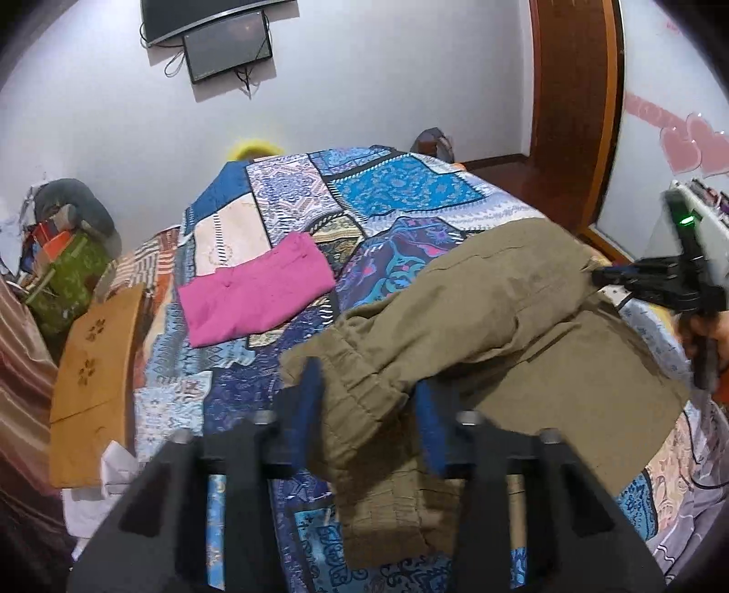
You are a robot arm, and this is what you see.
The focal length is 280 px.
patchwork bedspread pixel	(387, 192)
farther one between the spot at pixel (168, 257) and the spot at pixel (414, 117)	The spot at pixel (414, 117)
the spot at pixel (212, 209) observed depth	59.3 cm
